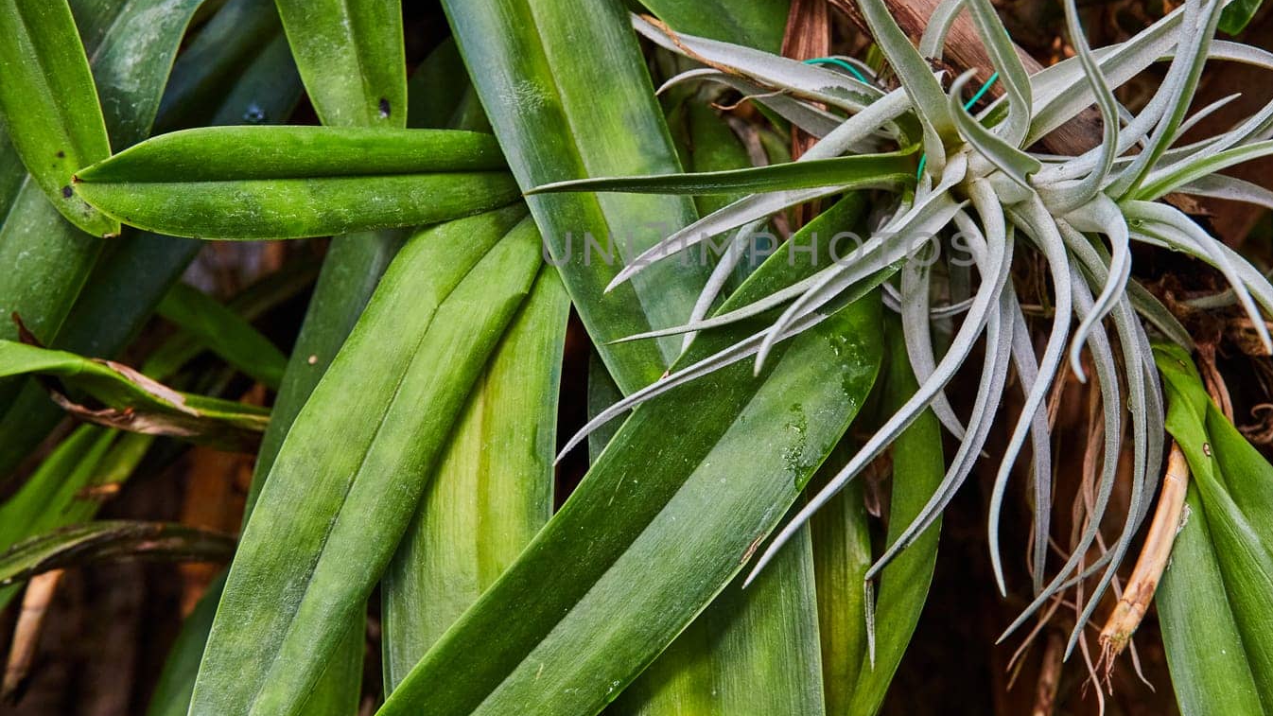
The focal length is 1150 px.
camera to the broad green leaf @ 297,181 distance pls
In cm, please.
28.1
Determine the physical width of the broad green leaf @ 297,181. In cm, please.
2.7
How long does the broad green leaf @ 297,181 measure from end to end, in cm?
10.5
